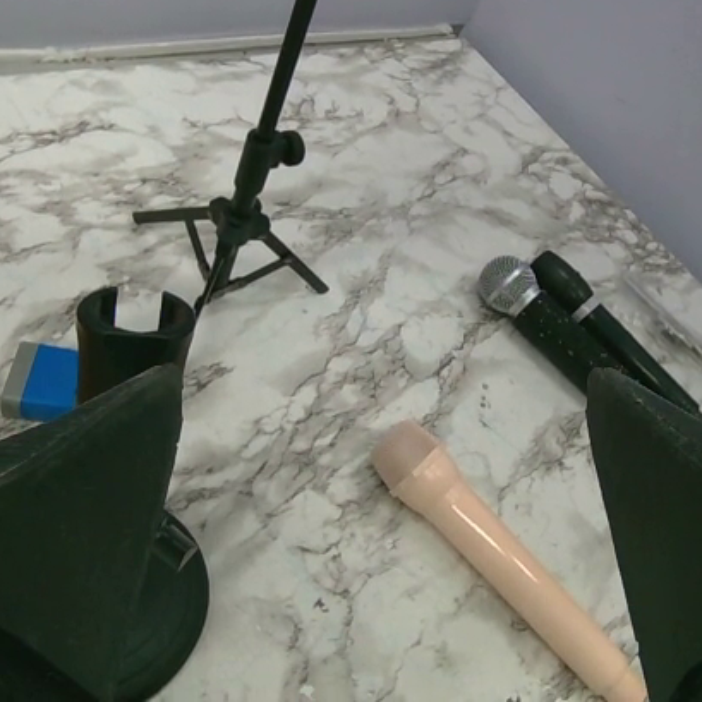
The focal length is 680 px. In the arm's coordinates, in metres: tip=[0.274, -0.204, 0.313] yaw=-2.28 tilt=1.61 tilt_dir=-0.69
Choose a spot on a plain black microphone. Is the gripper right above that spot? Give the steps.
Plain black microphone: at (508, 289)
Where the gripper would land: (181, 686)
Offset right in the image ≈ 0.201 m
Offset up in the image ≈ 0.317 m
Image right, in the arm's axes = (cos(yaw), sin(yaw)) = (cos(-2.28), sin(-2.28)) = (-0.651, -0.759)
Image up, in the arm's axes = (-sin(yaw), cos(yaw)) = (0.759, -0.651)
Move = offset right * image right + offset up * image up = 0.201 * (-0.651, -0.759) + 0.317 * (0.759, -0.651) = (0.110, -0.359) m
Goal = tip + move = (0.274, -0.204) + (0.110, -0.359) = (0.384, -0.563) m
Distance to move = sqrt(0.110^2 + (-0.359)^2) = 0.375 m
Lined up (within 0.02 m)? 0.375 >= 0.02, so no
